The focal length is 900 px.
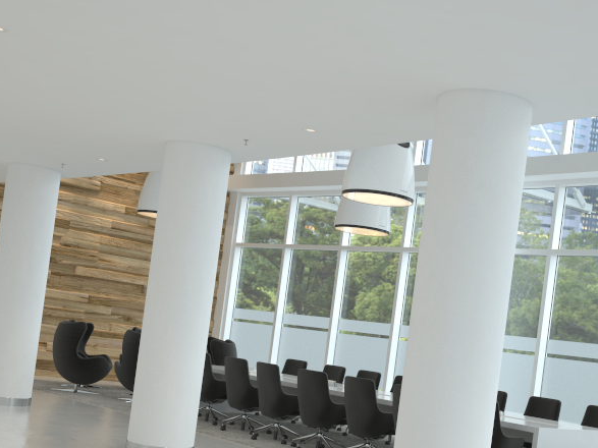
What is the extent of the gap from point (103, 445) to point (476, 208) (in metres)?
5.06

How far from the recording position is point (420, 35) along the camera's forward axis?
17.1 ft

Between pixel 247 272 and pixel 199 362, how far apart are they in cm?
1056

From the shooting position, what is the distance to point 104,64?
6816 mm

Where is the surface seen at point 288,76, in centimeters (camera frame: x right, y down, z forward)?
(-6, -100, 641)

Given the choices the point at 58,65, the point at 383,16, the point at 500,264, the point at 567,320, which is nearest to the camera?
the point at 383,16

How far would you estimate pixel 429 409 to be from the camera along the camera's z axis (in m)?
5.78

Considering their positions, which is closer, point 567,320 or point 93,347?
point 567,320

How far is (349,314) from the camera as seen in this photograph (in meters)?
17.2

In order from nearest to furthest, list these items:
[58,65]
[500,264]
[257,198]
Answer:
[500,264] < [58,65] < [257,198]

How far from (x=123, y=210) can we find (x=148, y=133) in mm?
9650

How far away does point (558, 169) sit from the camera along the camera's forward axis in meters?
13.6

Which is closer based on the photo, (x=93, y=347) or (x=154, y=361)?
(x=154, y=361)

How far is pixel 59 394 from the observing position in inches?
547

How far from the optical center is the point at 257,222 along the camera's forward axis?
772 inches

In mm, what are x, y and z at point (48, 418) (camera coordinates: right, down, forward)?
(-2967, 2316, 10776)

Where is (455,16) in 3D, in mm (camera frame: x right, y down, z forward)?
(828, -1081, 4852)

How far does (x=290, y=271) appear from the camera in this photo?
1861 centimetres

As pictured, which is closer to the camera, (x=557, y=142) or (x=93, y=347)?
(x=557, y=142)

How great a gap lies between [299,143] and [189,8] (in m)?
3.19

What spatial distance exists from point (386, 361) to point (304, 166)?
4825 mm

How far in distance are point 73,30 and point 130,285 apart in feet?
42.0

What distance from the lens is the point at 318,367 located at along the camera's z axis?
17.6 metres
